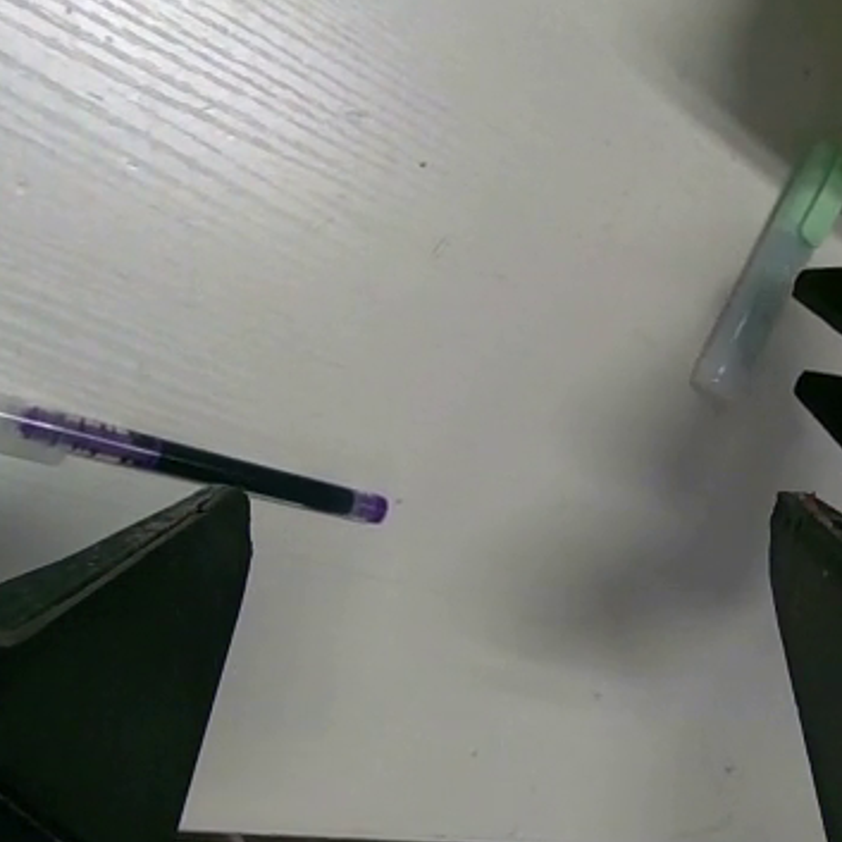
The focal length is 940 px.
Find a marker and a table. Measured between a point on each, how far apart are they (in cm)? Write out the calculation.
Marker: pixel (771, 268), depth ≈ 38.7 cm
Table: pixel (511, 781), depth ≈ 37.1 cm
Gap across the image ≈ 23.2 cm
Depth gap = 38.7 - 37.1 = 1.6 cm
Straight-line distance = √(gap across the image² + depth gap²) = √(23.2² + 1.6²) = 23.3 cm
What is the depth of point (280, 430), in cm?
28.5
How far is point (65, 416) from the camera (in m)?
0.248
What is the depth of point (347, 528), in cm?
30.5
